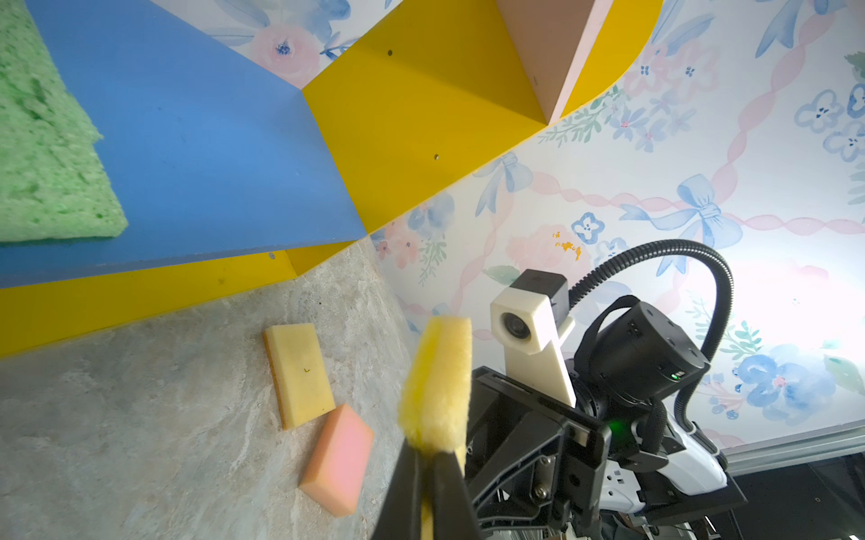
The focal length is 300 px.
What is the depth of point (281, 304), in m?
0.425
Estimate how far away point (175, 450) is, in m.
0.260
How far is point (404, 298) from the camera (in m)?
0.823
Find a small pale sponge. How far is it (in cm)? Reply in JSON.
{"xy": [331, 482], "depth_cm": 34.9}
